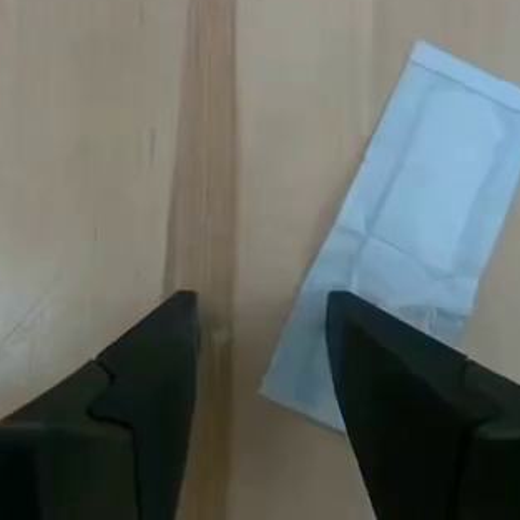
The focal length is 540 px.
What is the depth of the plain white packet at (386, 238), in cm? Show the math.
Actual span ≈ 3.4 cm
Edges: (338, 216), (477, 281)
Span in the image = √((477 − 338)² + (281 − 216)²) = 153 px
Distance = focal length × actual span / span in the image = 540 × 3.4 / 153 = 12.0 cm
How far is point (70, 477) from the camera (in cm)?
4.0
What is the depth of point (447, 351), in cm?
7.9
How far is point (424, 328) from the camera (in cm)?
11.5
